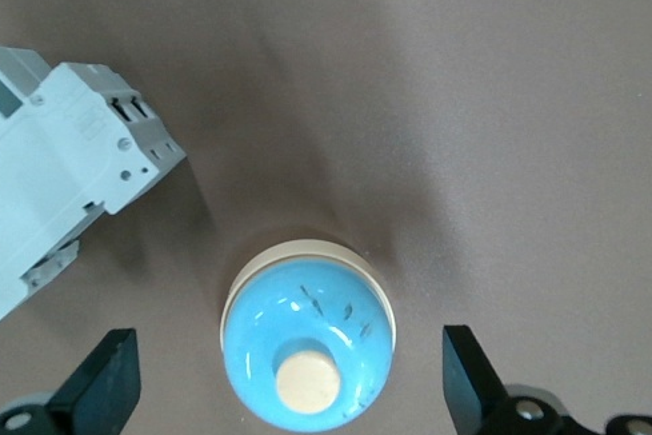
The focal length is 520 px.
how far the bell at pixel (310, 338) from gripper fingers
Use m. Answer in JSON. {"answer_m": 0.008}
